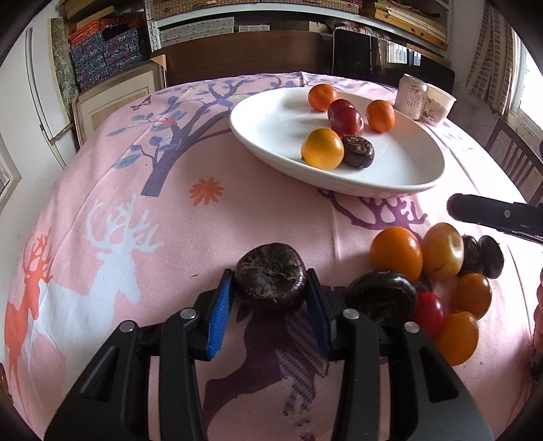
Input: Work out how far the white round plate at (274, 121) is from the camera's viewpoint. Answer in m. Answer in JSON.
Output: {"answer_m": 0.247}
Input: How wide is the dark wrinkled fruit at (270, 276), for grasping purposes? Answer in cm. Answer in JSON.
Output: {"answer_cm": 3.8}
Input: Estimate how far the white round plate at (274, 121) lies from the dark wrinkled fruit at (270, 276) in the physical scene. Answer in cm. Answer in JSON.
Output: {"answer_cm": 21.3}
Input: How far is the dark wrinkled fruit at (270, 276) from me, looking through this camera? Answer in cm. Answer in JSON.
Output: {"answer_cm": 10.4}
